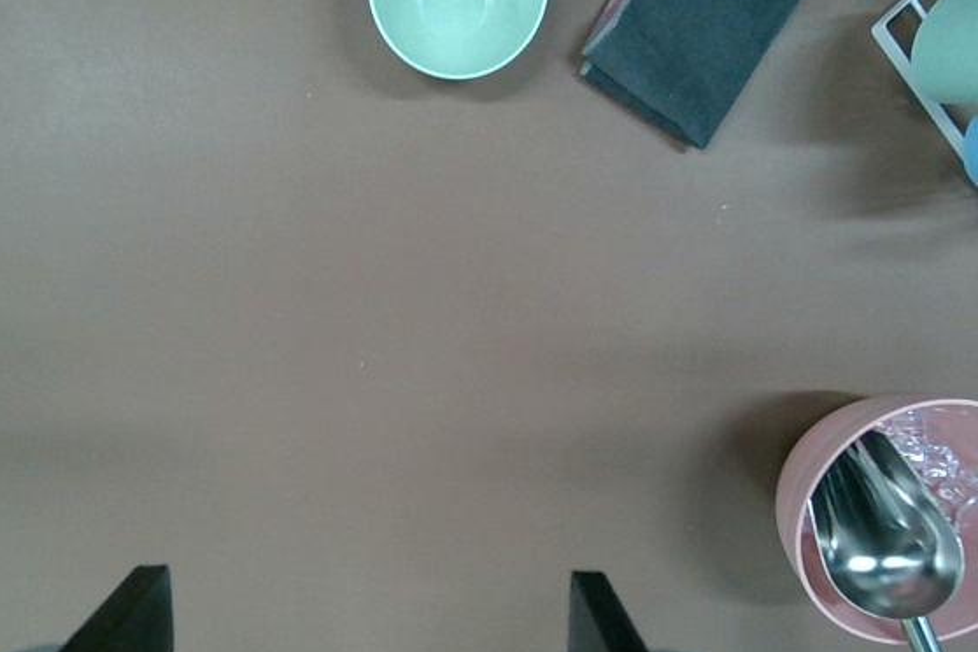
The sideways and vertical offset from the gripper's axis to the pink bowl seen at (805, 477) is 297mm right and 81mm down.
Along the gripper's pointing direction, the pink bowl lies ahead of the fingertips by 324mm.
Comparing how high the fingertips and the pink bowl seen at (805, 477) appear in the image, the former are lower.
